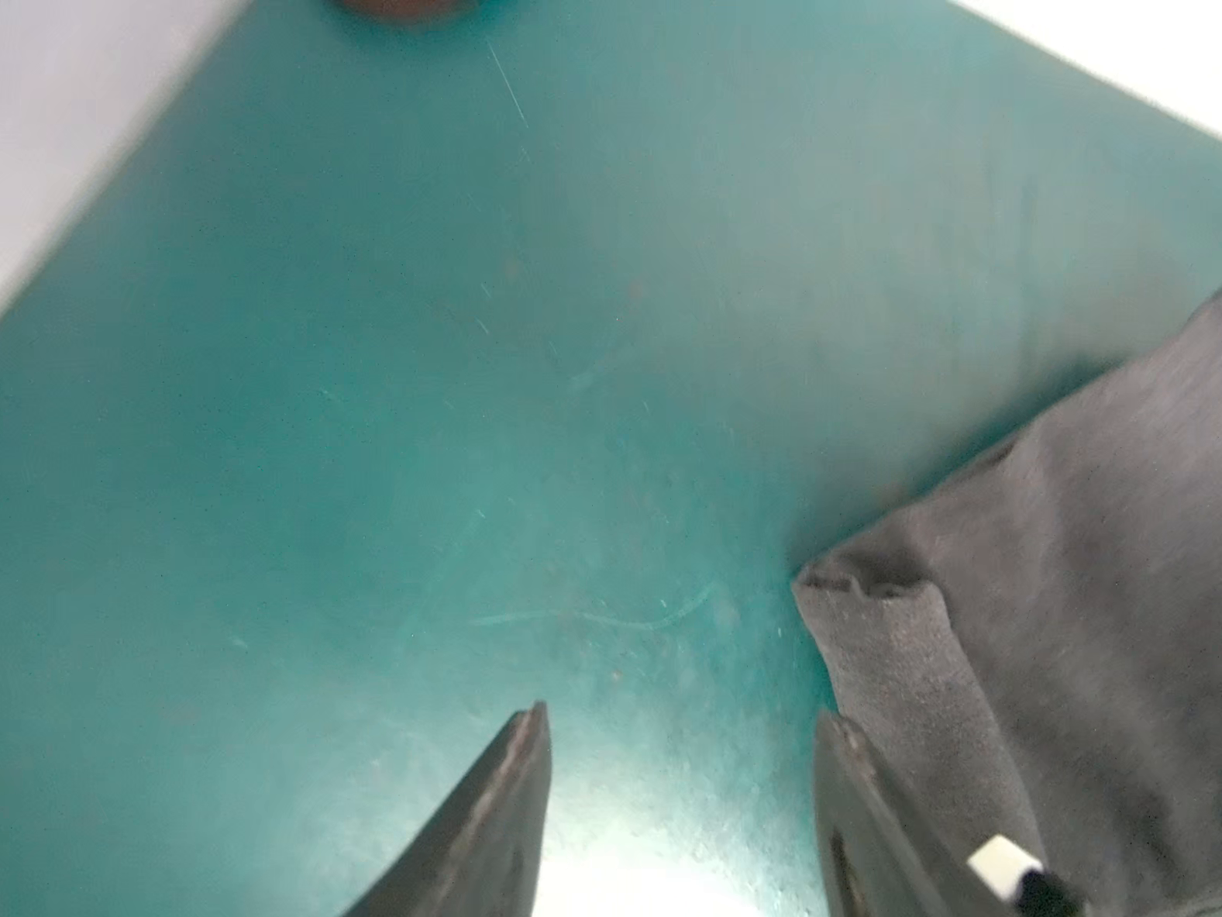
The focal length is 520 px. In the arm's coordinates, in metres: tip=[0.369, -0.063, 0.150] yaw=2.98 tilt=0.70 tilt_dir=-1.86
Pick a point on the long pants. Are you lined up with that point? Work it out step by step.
Long pants: at (1156, 603)
Where the gripper would land if lowered vertically: (655, 651)
Gap right in the image ≈ 0.242 m
Gap up in the image ≈ 0.017 m
Image right, in the arm's axes = (cos(yaw), sin(yaw)) = (cos(2.98), sin(2.98)) = (-0.987, 0.161)
Image up, in the arm's axes = (-sin(yaw), cos(yaw)) = (-0.161, -0.987)
Move = gap right × image right + gap up × image up = 0.242 × (-0.987, 0.161) + 0.017 × (-0.161, -0.987) = (-0.242, 0.022) m
Target = tip + move = (0.369, -0.063) + (-0.242, 0.022) = (0.127, -0.041) m
Distance to move = √((-0.242)² + 0.022²) = 0.243 m
Lined up (within 0.02 m)? 0.243 ≥ 0.02, so no
